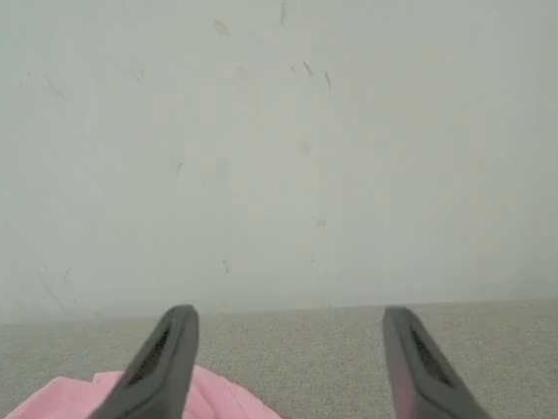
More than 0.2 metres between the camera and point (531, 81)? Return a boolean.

true

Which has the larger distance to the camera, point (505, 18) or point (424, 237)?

Depth comparison of point (505, 18) and point (424, 237): the farther is point (424, 237).

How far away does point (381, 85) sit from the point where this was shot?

The range from the camera to point (381, 85) is 0.484 metres.

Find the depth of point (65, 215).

Point (65, 215) sits 0.612 metres from the camera.

